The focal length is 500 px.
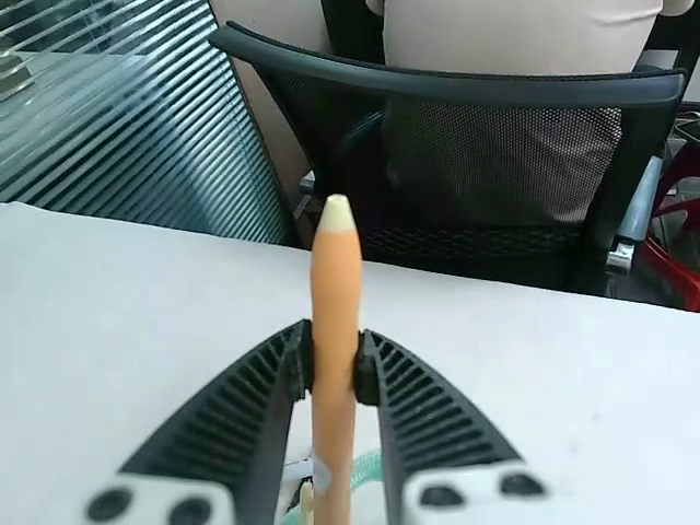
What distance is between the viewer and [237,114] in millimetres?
1085

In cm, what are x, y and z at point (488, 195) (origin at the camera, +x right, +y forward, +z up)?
(18.7, 64.1, 7.7)

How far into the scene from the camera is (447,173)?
63.6 centimetres

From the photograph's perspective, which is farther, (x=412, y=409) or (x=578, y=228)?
(x=578, y=228)

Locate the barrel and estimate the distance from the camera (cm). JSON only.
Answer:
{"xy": [334, 345], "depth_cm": 12.6}

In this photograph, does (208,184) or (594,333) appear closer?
(594,333)

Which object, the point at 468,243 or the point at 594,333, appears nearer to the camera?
the point at 594,333

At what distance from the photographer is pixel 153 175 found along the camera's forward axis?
0.91 metres

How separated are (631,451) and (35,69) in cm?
83.3

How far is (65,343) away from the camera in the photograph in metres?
0.50

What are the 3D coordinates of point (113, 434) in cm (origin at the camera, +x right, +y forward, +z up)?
(-19.8, 42.9, -15.4)

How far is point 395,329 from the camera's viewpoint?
0.46 m

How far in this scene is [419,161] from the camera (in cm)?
63.8

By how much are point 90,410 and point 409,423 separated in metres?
0.44

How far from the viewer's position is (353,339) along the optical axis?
0.418 ft

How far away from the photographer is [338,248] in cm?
11.7

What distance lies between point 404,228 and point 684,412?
43.4cm
